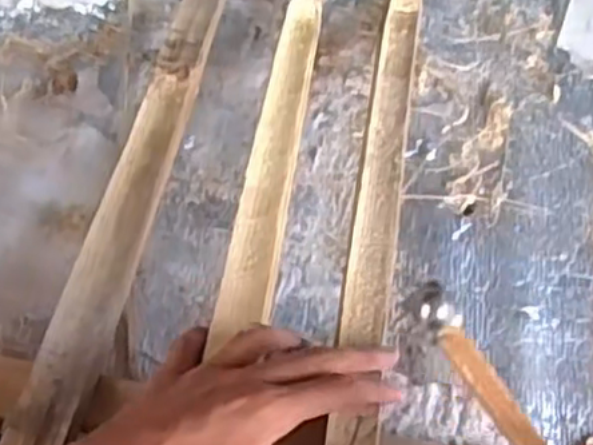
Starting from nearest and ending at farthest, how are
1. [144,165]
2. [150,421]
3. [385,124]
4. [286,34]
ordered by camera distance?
1. [150,421]
2. [144,165]
3. [385,124]
4. [286,34]

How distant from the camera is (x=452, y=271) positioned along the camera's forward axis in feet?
2.179

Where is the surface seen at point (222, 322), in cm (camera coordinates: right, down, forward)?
(-4.6, 6.2, 53.4)

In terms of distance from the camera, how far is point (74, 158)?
2.264ft

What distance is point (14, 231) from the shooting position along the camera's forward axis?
0.643 m

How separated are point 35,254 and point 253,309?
19.4cm

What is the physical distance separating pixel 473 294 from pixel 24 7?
0.458 meters

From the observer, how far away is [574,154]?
73.0cm

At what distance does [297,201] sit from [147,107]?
0.137 metres

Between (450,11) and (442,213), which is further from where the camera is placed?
(450,11)

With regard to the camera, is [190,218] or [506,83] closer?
[190,218]

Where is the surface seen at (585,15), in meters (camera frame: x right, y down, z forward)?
(0.263, -0.188, 0.808)

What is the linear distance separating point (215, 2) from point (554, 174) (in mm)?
324

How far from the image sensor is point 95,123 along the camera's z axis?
27.97 inches

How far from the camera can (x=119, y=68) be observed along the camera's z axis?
29.29 inches

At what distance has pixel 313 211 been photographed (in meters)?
0.685

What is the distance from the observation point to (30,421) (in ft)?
1.528

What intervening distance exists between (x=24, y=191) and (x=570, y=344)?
428mm

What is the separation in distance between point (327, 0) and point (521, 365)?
36.9 centimetres

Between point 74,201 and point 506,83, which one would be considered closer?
point 74,201

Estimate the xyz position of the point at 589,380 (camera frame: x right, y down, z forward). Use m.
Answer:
(0.211, 0.114, 0.629)

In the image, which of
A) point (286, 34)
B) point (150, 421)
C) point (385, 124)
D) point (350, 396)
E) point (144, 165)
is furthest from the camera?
point (286, 34)

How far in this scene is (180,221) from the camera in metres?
0.673
